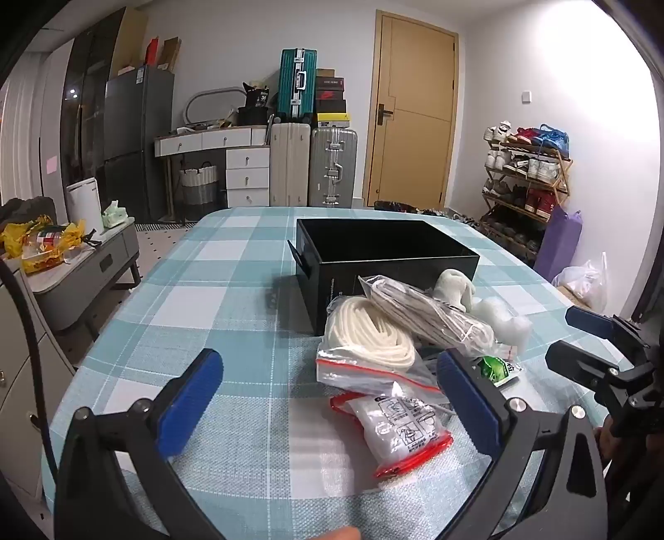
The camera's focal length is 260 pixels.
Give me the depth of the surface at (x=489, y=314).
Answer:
0.22 m
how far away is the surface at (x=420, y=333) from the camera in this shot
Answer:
0.16 m
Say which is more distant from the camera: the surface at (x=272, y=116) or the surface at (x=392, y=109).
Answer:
the surface at (x=392, y=109)
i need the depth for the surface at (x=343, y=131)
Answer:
1.66 m
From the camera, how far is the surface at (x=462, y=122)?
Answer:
2.03 m
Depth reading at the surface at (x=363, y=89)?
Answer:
1.87 m
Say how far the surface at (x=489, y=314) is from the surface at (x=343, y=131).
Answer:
1.82 m
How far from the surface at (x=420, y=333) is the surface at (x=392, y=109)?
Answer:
2.50 m
